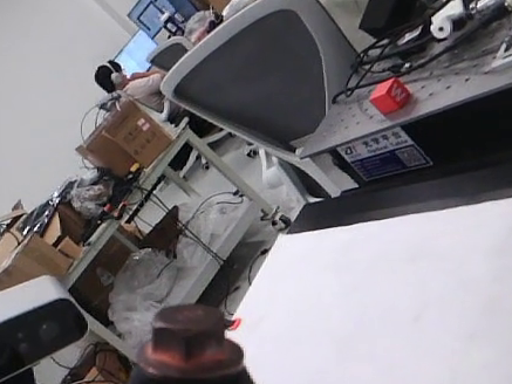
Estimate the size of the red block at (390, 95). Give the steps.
Real span ~ 4.1 cm
Opposite edges: (379, 84), (401, 107)
Span in pixels = sqrt((401 - 379)**2 + (107 - 84)**2) = 32 px
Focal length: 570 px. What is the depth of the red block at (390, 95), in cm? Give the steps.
Depth = focal length * real span / span in pixels = 570 * 4.1 / 32 = 73.0 cm
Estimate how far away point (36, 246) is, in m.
2.079
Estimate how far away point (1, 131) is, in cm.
354.6
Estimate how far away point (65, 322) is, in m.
0.214
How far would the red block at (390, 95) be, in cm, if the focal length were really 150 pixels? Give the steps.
Depth = focal length * real span / span in pixels = 150 * 4.1 / 32 = 19.2 cm
